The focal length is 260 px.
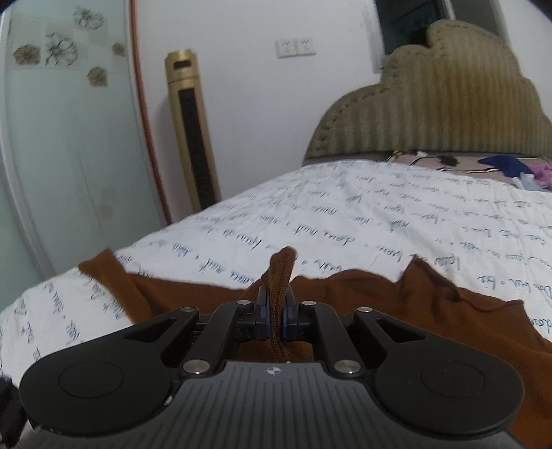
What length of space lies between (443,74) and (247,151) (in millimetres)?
1080

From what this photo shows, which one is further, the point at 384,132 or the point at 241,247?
the point at 384,132

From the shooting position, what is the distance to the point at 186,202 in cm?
125.3

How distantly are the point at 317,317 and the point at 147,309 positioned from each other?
0.722 ft

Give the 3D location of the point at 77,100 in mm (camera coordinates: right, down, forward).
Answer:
(-659, -440, 592)

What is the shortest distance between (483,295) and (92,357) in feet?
1.069

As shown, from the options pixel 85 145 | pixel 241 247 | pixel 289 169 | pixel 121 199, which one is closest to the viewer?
pixel 241 247

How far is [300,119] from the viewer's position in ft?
3.549

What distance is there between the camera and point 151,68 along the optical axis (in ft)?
3.123

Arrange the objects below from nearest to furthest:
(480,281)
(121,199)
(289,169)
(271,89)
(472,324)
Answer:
(472,324), (480,281), (121,199), (271,89), (289,169)

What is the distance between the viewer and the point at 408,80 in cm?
92.8

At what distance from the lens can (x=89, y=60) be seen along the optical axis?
23.76 inches

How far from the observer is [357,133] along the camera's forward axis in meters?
1.056

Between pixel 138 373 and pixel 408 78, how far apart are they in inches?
52.39

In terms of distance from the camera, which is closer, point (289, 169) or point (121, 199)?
point (121, 199)

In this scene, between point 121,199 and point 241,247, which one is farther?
point 121,199

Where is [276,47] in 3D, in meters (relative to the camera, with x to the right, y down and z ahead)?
(0.017, -0.818, 0.939)

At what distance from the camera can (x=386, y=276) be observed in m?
0.278

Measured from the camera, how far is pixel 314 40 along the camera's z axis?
0.919m

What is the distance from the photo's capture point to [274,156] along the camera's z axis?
1.159m

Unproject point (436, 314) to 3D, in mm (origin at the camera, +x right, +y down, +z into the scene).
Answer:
(156, 80, 200)

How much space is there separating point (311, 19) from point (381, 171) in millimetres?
874

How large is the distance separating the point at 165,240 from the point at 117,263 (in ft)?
0.330
